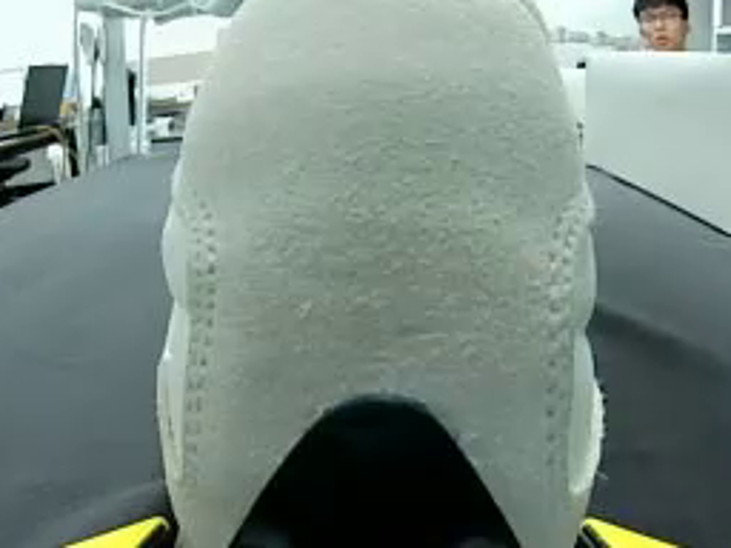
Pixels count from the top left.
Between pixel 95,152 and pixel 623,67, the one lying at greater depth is pixel 95,152.
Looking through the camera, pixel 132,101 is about 214.1cm away.
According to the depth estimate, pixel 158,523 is 10.2cm from the camera.
